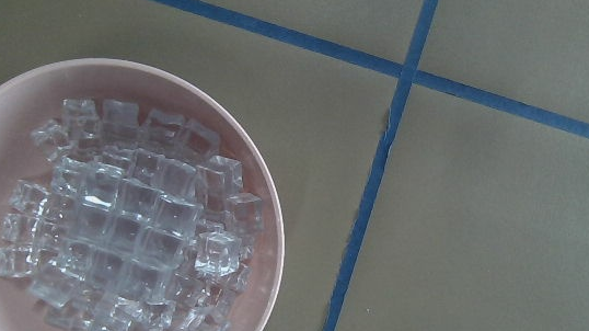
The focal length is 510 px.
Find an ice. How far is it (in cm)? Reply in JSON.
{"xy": [30, 195], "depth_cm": 33.2}
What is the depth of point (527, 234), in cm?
38.2
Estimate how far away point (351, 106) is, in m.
0.373
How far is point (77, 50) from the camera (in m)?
0.368
